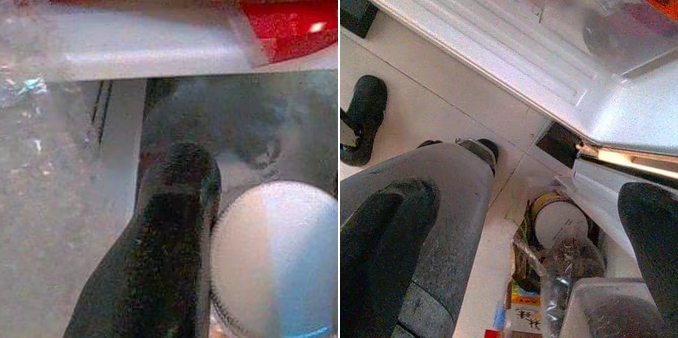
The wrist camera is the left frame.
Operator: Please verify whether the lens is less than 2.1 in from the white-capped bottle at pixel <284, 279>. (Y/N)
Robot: N
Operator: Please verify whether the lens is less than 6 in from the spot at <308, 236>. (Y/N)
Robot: Y
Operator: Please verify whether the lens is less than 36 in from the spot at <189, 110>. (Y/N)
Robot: Y
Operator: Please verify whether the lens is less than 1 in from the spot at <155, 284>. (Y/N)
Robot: N
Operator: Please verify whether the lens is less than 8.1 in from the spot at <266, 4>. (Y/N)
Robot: Y
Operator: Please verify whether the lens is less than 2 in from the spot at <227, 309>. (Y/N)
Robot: N
